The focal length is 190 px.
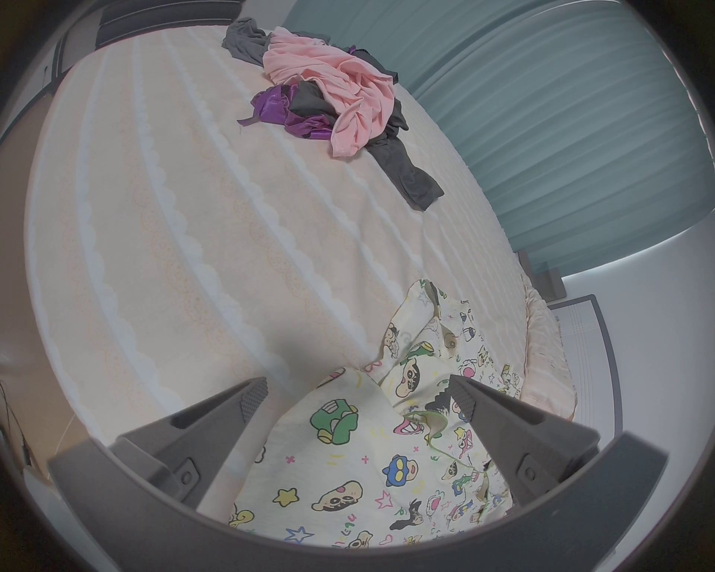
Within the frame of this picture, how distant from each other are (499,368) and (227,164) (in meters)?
0.64

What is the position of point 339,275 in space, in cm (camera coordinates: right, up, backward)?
(-1.7, 1.1, -19.5)

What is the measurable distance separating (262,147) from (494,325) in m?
0.58

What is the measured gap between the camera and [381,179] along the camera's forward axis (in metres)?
0.30

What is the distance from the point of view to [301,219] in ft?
0.62

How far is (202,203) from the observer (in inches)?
5.21

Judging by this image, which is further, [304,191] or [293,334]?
[304,191]

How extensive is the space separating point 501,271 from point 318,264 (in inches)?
28.39

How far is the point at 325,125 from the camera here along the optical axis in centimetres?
22.6

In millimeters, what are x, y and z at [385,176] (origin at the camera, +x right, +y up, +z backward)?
(52, 192, -308)

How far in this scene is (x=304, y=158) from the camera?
8.42 inches

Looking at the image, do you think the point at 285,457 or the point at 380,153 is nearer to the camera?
the point at 285,457

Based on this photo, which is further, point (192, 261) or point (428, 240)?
point (428, 240)

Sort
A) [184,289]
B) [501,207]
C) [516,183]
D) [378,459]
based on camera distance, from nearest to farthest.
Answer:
1. [184,289]
2. [378,459]
3. [516,183]
4. [501,207]

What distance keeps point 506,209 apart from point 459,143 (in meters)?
0.57

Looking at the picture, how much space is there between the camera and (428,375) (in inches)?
8.75

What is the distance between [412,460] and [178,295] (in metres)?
0.28

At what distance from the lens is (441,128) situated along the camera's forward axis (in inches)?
40.12

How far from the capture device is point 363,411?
0.16m

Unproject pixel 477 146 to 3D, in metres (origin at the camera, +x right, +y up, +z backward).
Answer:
(0.808, 0.922, -0.969)

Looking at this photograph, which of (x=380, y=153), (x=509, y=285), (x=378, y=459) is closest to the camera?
(x=378, y=459)

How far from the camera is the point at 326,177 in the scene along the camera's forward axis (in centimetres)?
22.4

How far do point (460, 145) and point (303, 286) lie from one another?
1.49 meters
